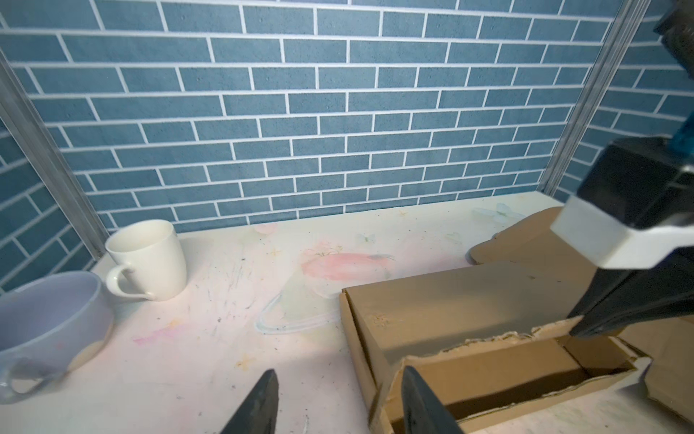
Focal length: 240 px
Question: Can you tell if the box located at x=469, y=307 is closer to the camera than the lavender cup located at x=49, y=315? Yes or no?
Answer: yes

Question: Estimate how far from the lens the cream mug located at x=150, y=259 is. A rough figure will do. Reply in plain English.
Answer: The camera is separated from the cream mug located at x=150, y=259 by 13 inches.

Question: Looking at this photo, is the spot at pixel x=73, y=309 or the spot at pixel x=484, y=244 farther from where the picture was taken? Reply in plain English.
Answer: Between the spot at pixel x=484, y=244 and the spot at pixel x=73, y=309, the one that lies farther from the camera is the spot at pixel x=484, y=244.

